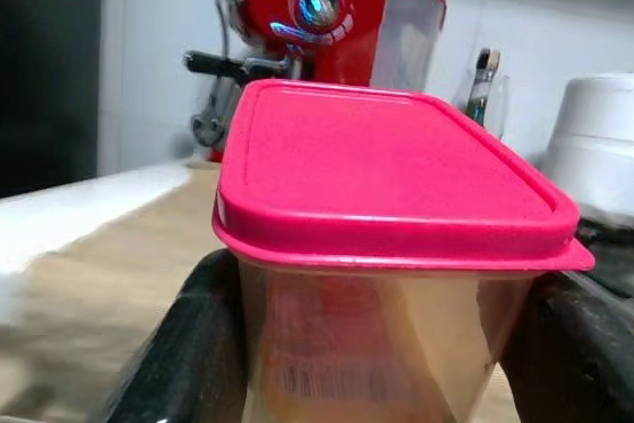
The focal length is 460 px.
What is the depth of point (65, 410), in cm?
24.4
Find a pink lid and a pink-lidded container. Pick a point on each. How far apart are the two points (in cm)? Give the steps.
Pink lid: at (343, 177), depth ≈ 8.1 cm
Pink-lidded container: at (391, 234), depth ≈ 6.8 cm
Difference across the image ≈ 1.2 cm
Depth difference = 8.1 − 6.8 = 1.3 cm
Total distance = √(difference across the image² + depth difference²) = √(1.2² + 1.3²) = 1.8 cm
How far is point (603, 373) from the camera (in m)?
0.062
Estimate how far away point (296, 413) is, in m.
0.099
